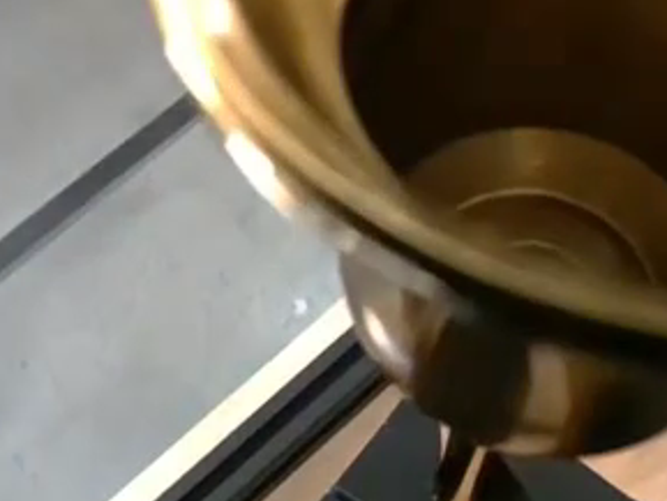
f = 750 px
> What's the 3D distance the surface at (227, 349) to the tall candle stick holder located at (612, 88)?
Estimated: 1.246 m.
> distance from camera to the tall candle stick holder located at (612, 88)?
It's about 0.088 m away.
> Estimate depth: the surface at (227, 349).
Depth: 1.300 m.
> The surface at (564, 24) is how far from the camera?
0.087 m.
